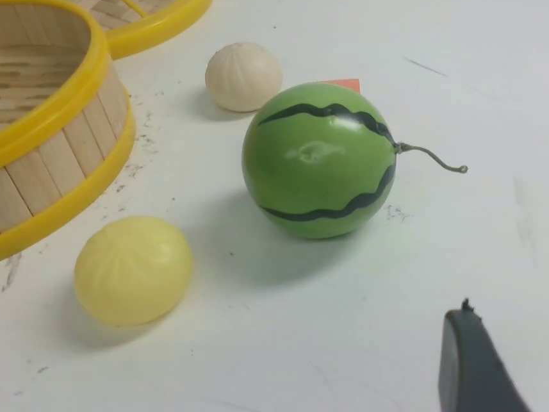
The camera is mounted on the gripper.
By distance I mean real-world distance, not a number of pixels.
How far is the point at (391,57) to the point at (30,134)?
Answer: 25.8 centimetres
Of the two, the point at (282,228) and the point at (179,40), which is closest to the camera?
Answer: the point at (282,228)
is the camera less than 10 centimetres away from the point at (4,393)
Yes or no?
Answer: no
